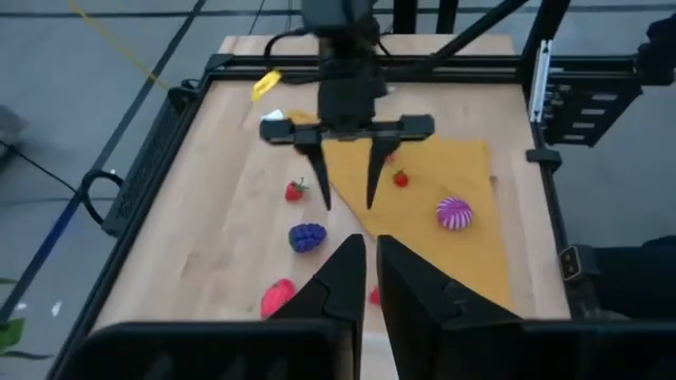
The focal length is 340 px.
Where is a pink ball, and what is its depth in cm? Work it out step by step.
Location: (454, 211)
Endpoints: (436, 213), (471, 213)
Apparent size = 471 - 436 = 35 px
True size ≈ 5.4 cm
Distance = focal length * true size / apparent size = 340 * 5.4 / 35 = 52.5 cm
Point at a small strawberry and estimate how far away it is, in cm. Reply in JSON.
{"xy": [399, 177], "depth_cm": 61.6}
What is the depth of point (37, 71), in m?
2.317
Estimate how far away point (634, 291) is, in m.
0.749
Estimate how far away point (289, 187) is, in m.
0.622
